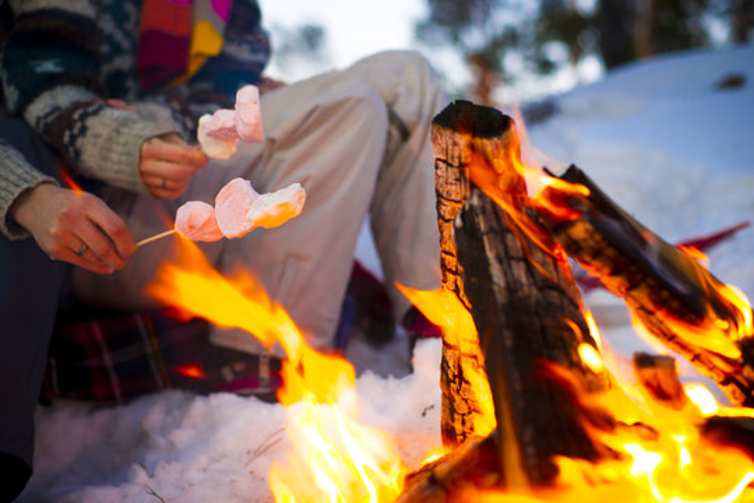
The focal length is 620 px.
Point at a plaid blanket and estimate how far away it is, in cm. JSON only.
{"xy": [190, 351], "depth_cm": 95.2}
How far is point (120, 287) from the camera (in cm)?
90.5
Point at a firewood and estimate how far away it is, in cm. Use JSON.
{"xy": [451, 196], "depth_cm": 58.5}
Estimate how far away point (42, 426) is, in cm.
89.4
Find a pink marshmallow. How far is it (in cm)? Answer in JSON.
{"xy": [235, 207], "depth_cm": 60.3}
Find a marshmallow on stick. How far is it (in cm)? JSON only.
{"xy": [235, 213], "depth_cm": 60.3}
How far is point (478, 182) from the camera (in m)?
0.559
